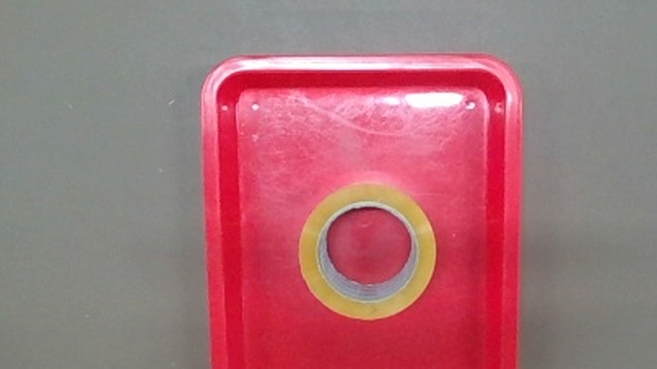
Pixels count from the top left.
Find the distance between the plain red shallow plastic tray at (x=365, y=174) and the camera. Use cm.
55.4

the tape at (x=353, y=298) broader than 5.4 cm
Yep.

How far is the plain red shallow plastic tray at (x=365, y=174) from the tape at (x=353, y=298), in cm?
11.0

